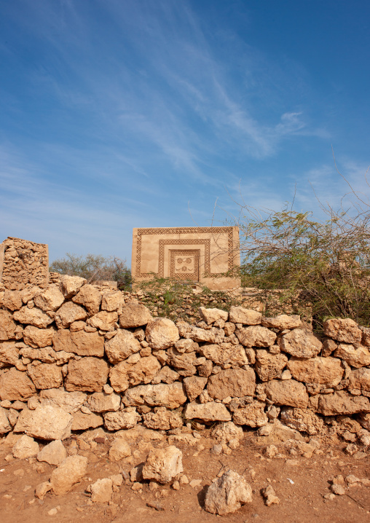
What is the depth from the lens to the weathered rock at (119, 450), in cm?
317.6
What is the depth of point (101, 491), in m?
2.695
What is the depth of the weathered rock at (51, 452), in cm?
314.8
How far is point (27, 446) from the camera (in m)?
3.271
